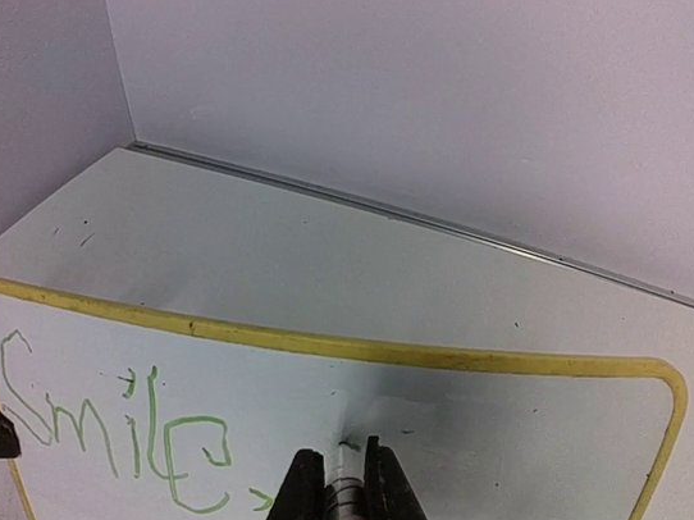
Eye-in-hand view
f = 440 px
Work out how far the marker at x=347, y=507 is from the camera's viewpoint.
0.073 metres.
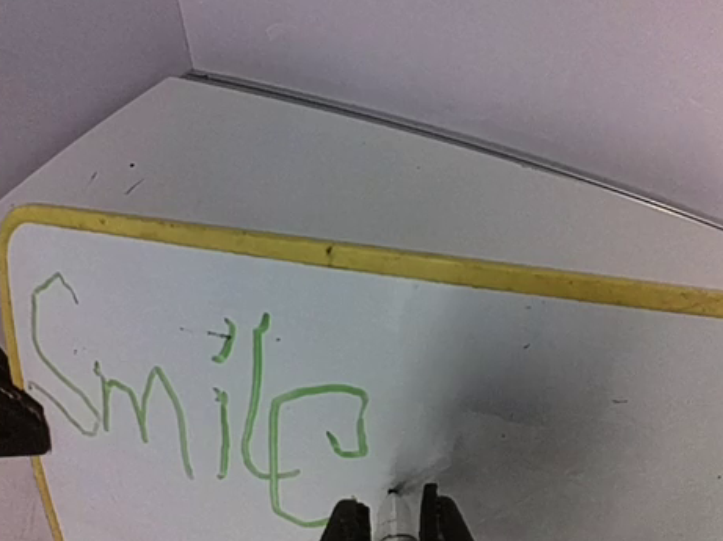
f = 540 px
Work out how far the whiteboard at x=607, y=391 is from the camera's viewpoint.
0.124 metres.
